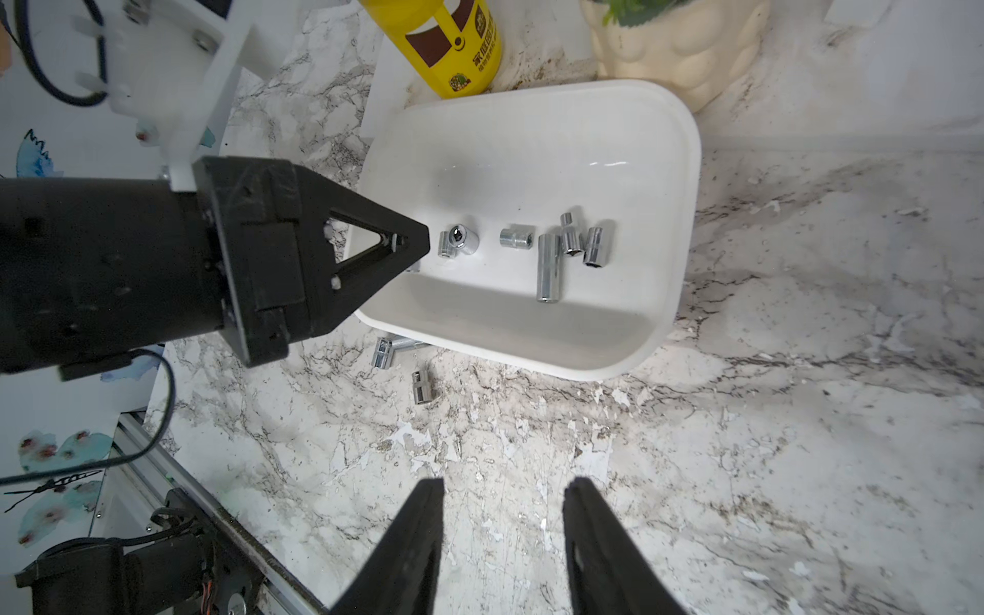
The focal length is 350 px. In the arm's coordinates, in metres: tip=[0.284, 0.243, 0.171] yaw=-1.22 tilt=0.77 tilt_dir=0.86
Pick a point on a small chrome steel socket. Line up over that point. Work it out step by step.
Small chrome steel socket: pixel (548, 242)
Spot straight below the gripper: (595, 427)
Gap right in the image ≈ -0.025 m
Gap up in the image ≈ 0.125 m
Image right, in the arm's axes = (cos(yaw), sin(yaw)) = (cos(-1.22), sin(-1.22)) = (0.344, -0.939)
Image up, in the arm's axes = (-sin(yaw), cos(yaw)) = (0.939, 0.344)
Move = gap right × image right + gap up × image up = -0.025 × (0.344, -0.939) + 0.125 × (0.939, 0.344) = (0.109, 0.066) m
New position = tip + move = (0.284, 0.243) + (0.109, 0.066) = (0.393, 0.309) m
Distance to move = √(0.109² + 0.066²) = 0.127 m
Lined up already (within 0.02 m)? 0.127 ≥ 0.02, so no
